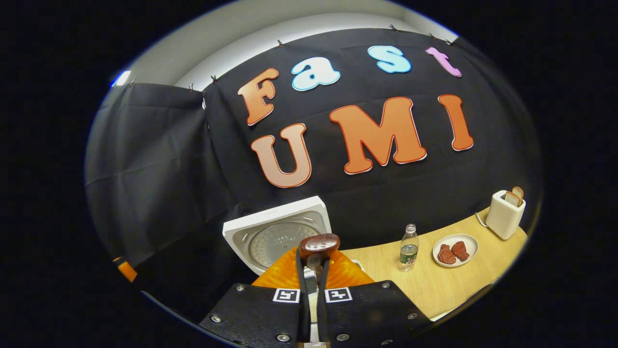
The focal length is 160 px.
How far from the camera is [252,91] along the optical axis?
72.5cm

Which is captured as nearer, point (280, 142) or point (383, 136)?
point (383, 136)

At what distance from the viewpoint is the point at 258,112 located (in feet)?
2.439

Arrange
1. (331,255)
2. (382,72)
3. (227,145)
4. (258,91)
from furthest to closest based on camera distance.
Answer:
(227,145) > (258,91) > (382,72) > (331,255)

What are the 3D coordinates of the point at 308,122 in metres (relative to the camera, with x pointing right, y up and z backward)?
(-0.010, 0.286, -0.662)

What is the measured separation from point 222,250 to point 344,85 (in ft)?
3.725

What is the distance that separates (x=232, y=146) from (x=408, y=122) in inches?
37.58

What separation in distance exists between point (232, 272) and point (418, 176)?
111.5 cm

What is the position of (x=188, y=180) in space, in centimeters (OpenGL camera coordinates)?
(-66.1, -2.0, -63.4)

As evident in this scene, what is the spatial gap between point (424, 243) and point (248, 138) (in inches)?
42.20

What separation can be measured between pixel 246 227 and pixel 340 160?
0.493 m

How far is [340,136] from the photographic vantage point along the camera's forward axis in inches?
24.61

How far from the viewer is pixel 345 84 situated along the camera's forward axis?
1.824 feet

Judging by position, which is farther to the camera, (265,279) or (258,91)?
(258,91)

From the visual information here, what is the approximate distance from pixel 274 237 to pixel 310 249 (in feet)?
0.830

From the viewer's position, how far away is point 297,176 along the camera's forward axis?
0.745 metres

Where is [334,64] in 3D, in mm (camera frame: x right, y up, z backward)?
(115, 615, -544)

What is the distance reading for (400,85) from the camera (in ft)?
1.514

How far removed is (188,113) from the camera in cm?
70.5

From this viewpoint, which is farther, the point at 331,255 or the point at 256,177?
the point at 256,177

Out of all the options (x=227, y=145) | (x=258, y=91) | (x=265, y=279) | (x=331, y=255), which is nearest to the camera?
(x=265, y=279)

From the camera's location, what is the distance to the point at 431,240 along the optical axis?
17.67 inches

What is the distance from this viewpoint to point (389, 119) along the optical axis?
52.1 centimetres
